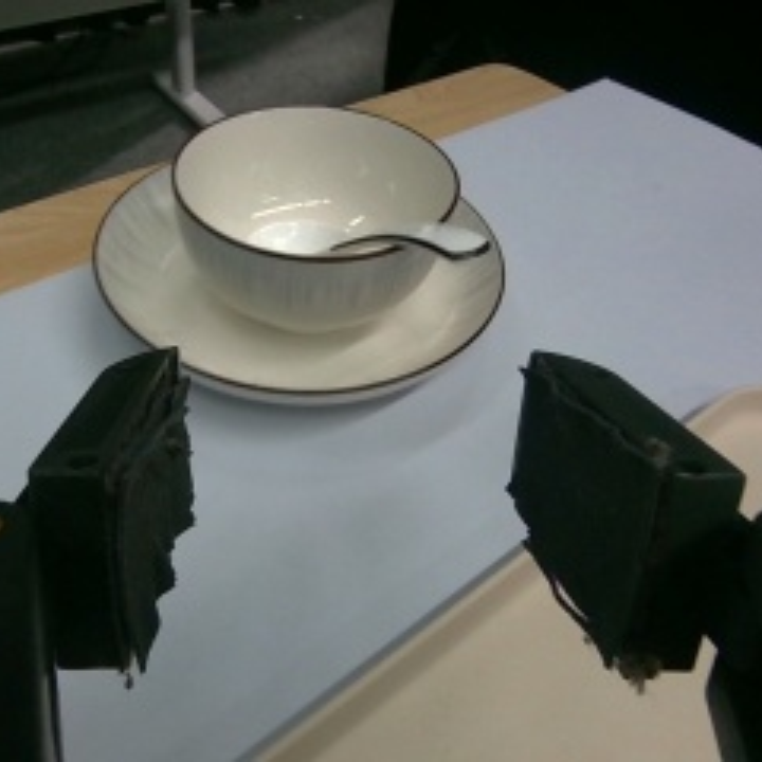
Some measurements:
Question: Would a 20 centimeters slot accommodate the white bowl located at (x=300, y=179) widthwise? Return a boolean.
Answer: True

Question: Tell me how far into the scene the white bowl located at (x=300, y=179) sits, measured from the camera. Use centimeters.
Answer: 32.0 centimeters

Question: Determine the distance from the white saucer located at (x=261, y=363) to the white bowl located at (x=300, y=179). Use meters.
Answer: 0.094 meters

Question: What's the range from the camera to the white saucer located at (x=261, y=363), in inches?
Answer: 11.2 inches

